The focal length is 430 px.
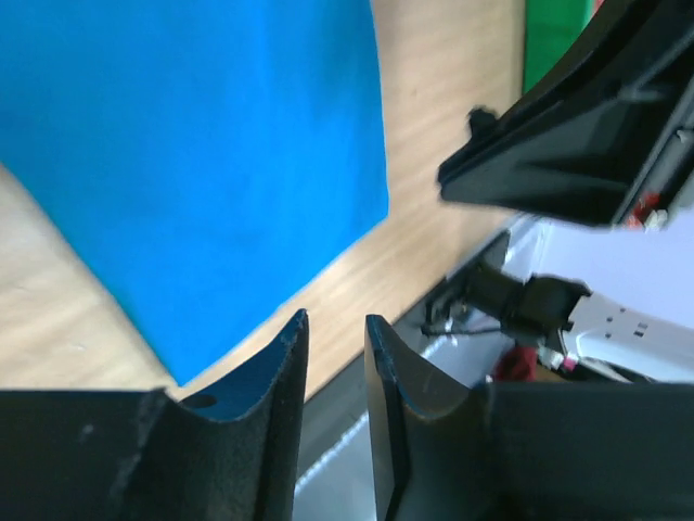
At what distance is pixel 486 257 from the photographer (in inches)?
23.27

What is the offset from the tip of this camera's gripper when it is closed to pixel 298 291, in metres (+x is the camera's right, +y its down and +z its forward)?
(-0.034, 0.003, 0.171)

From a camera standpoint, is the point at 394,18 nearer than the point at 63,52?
No

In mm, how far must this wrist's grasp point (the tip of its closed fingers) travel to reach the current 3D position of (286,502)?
77

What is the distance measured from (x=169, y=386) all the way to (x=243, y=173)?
0.144 m

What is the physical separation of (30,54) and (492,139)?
0.597 feet

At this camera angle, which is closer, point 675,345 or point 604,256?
point 675,345

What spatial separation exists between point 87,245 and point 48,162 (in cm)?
4.1

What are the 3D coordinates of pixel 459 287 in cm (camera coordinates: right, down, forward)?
(14.6, 3.2, 56.1)

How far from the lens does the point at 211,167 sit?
213 mm

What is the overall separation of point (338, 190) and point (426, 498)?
0.265 meters

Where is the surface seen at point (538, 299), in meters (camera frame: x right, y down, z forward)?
(0.224, 0.042, 0.499)

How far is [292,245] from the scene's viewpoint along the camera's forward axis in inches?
11.53

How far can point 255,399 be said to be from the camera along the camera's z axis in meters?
0.070

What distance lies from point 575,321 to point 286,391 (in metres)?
0.465

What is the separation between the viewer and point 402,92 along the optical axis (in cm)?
31.8

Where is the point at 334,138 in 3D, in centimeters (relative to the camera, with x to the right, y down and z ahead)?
(-0.9, -8.1, 27.8)

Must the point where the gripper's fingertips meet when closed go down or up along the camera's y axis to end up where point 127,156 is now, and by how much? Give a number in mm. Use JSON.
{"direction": "up", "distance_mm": 63}

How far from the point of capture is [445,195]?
0.659ft

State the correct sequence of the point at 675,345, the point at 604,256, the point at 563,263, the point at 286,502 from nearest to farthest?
the point at 286,502
the point at 675,345
the point at 604,256
the point at 563,263

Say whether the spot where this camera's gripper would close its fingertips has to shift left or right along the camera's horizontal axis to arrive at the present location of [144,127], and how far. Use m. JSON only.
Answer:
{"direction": "left", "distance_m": 0.083}

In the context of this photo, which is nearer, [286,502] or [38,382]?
[286,502]

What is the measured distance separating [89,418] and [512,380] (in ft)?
3.214

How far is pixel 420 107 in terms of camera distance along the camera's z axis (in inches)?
13.51

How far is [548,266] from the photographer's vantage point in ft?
2.749

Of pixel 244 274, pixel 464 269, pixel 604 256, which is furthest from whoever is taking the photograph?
pixel 604 256

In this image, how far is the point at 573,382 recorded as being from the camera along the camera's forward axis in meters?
0.034
